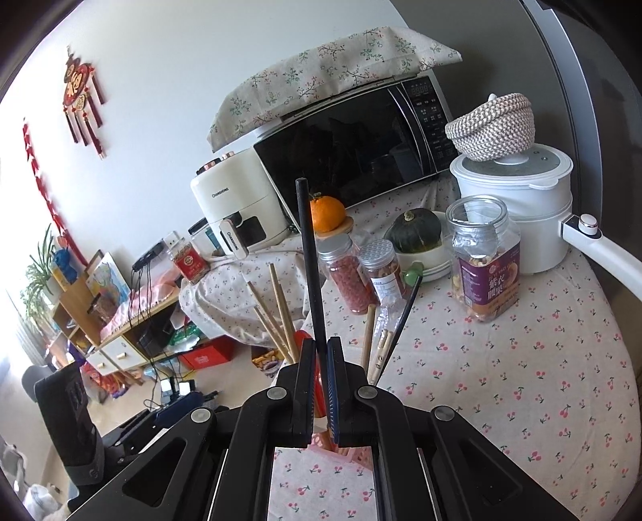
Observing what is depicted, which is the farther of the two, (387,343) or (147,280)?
(147,280)

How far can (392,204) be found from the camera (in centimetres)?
59.2

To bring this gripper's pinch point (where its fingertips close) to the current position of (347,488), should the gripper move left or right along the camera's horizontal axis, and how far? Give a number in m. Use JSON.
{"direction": "right", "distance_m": 0.028}

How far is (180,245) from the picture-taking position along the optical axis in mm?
710

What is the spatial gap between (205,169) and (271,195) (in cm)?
22.5

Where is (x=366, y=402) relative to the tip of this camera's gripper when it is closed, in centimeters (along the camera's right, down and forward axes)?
(1.3, 0.2, -5.9)

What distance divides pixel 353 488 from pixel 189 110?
113.2cm

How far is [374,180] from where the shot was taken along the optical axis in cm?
53.3

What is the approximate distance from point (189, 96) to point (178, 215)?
1.649 feet

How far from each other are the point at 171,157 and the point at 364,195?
2.588ft

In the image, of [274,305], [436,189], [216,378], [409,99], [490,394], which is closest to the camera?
[490,394]

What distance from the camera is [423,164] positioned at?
19.38 inches

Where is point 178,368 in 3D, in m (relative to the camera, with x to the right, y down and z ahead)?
(-0.738, 0.445, 1.053)

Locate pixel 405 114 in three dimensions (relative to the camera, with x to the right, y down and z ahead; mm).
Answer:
(180, -365, 426)

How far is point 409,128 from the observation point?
44.8cm

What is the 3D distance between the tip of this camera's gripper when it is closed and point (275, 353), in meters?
0.68

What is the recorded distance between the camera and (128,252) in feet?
3.12

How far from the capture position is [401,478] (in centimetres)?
4.1

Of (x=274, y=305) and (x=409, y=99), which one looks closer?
(x=409, y=99)

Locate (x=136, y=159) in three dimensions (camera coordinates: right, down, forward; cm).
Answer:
(-79.6, -52.5, 73.5)

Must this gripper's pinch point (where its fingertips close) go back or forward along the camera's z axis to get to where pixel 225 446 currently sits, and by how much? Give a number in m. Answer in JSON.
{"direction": "back", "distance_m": 0.069}

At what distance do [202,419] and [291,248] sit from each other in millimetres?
605

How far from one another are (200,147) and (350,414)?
3.276ft

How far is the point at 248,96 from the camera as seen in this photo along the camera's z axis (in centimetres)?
39.5

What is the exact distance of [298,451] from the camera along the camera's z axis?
28.6 centimetres

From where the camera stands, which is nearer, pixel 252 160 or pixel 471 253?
pixel 471 253

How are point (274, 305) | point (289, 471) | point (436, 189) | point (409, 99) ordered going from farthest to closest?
1. point (274, 305)
2. point (436, 189)
3. point (409, 99)
4. point (289, 471)
